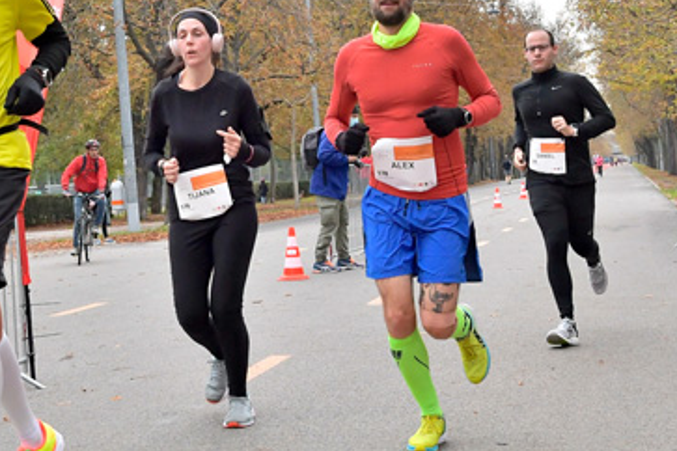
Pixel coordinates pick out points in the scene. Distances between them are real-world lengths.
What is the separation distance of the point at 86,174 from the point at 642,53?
64.7 feet

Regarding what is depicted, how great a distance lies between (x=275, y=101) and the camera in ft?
121

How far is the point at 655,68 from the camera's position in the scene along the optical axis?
35485 millimetres

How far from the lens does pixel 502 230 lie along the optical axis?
22.6m

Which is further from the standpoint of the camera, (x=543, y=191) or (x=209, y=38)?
(x=543, y=191)

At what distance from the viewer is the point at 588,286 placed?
12271 mm

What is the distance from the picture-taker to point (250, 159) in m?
6.14

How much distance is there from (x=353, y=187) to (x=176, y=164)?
10.7 meters

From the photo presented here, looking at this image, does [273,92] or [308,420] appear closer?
[308,420]

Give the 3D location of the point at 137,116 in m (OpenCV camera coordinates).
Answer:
(-6.87, -3.72, 40.79)

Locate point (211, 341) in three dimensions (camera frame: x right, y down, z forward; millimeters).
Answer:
(-663, 607, 6311)

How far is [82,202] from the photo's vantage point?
66.1 ft

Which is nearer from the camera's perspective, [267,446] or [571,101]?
[267,446]

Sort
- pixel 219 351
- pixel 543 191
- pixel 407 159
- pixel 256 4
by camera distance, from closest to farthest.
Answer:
pixel 407 159
pixel 219 351
pixel 543 191
pixel 256 4

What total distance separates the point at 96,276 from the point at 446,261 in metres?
12.1

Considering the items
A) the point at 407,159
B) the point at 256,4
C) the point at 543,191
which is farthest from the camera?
the point at 256,4

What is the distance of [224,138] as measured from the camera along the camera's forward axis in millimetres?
6075

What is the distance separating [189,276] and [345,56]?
1455 millimetres

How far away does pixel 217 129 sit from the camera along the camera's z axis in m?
6.15

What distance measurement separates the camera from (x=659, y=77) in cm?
3500

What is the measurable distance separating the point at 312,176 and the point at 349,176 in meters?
1.14

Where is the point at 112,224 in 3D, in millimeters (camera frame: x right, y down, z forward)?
(-6452, -25, 34286)

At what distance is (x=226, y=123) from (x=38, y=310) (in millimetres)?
7090
